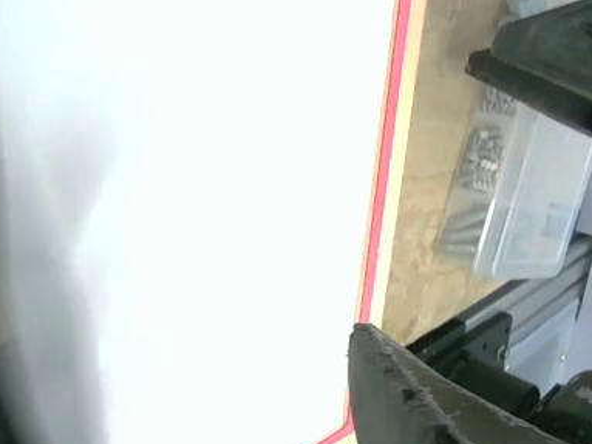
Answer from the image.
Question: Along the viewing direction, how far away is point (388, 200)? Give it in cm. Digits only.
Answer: 37.5

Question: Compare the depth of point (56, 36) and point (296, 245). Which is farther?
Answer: point (296, 245)

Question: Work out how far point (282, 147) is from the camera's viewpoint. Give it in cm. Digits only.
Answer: 30.8

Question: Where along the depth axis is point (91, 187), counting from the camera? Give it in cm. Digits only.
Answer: 23.4

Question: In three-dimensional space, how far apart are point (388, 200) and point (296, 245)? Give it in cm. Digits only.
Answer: 7.0

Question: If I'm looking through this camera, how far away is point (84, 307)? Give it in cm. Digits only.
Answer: 24.5

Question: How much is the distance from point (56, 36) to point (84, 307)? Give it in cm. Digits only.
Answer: 9.9

